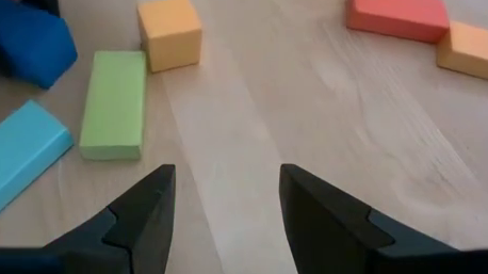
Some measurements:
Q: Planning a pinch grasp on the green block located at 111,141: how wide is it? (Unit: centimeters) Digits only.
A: 2.9
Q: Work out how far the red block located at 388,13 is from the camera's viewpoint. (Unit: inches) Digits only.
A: 8.7
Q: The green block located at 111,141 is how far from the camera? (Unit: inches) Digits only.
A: 6.5
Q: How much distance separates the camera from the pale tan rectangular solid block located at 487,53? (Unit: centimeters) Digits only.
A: 20.5
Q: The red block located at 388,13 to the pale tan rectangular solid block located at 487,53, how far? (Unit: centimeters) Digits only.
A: 6.0
